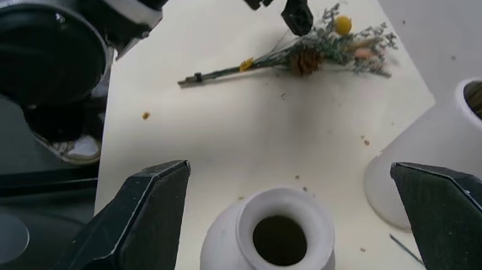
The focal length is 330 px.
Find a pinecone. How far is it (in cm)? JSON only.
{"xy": [306, 60], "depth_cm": 38.5}
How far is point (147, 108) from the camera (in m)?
0.34
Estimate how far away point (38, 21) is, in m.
0.18
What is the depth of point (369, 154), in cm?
36.1
